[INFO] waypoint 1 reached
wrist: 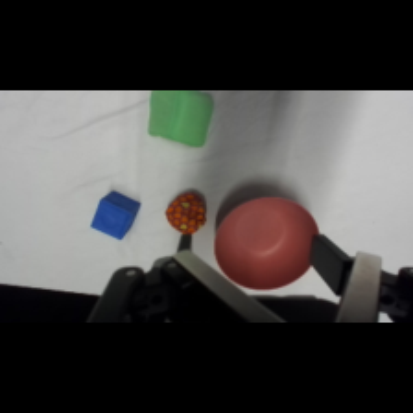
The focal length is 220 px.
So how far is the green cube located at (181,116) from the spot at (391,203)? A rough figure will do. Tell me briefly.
~0.41 m
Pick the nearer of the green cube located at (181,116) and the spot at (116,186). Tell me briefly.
Looks like the green cube located at (181,116).
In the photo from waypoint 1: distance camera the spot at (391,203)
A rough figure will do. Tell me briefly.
That's 0.41 m.
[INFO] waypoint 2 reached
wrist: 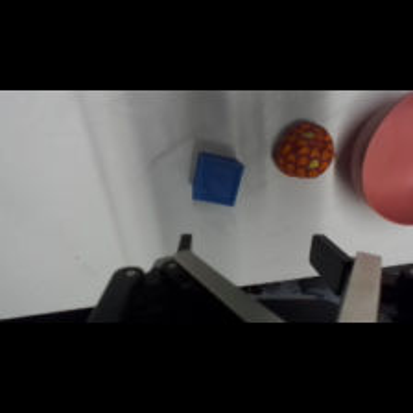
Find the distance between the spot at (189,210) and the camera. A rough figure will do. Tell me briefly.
Its depth is about 0.35 m.
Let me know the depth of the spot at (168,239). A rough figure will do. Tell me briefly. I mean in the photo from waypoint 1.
0.44 m or so.
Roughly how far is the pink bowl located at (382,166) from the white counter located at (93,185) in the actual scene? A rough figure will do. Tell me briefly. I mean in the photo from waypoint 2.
Best guess: 0.43 m.
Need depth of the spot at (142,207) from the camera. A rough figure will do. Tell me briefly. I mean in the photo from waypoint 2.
Close to 0.34 m.
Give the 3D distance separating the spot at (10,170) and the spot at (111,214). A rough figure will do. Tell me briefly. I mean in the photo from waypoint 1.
About 0.21 m apart.
